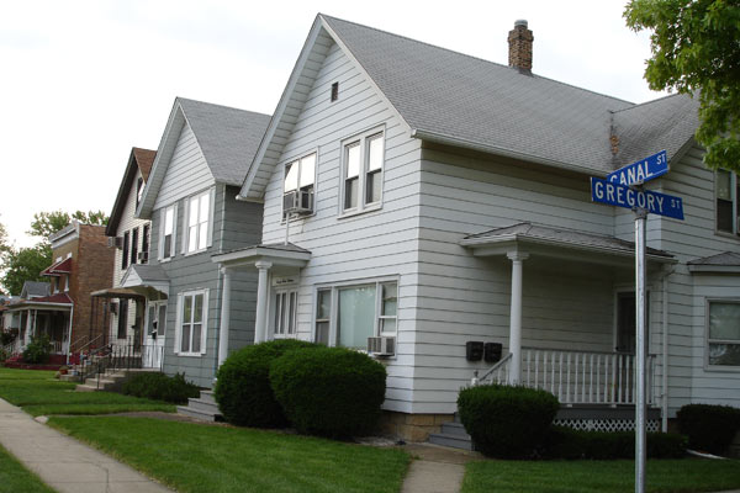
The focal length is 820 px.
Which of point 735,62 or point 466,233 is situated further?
point 466,233

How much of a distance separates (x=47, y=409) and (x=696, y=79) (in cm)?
1405

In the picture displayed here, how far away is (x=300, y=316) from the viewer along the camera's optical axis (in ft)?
59.1

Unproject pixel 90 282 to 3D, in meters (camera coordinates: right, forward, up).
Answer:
(-14.84, 43.44, -1.93)

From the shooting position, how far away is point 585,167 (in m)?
15.8

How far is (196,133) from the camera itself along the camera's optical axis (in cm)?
2442

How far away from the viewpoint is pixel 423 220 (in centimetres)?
1443

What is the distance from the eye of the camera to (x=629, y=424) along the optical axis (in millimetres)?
14711

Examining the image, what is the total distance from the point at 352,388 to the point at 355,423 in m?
0.59

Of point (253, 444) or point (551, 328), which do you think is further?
point (551, 328)

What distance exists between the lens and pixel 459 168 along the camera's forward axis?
589 inches

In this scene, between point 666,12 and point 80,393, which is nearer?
point 666,12

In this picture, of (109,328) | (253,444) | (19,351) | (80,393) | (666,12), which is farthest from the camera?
(19,351)

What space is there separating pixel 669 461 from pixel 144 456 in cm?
794

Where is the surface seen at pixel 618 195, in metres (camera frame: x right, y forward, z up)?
(2.05, 6.75, 0.42)

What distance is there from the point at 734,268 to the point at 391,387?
7.26 metres

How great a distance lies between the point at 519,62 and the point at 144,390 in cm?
1334

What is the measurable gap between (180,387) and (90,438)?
891 centimetres

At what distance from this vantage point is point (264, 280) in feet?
57.3

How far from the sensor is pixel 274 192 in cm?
1980

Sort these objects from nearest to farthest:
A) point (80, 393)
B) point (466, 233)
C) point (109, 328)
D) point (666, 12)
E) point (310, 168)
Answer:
point (666, 12) < point (466, 233) < point (310, 168) < point (80, 393) < point (109, 328)

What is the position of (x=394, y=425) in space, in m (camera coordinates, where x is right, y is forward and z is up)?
(0.42, 14.43, -3.17)

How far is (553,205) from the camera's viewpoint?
16.0 meters
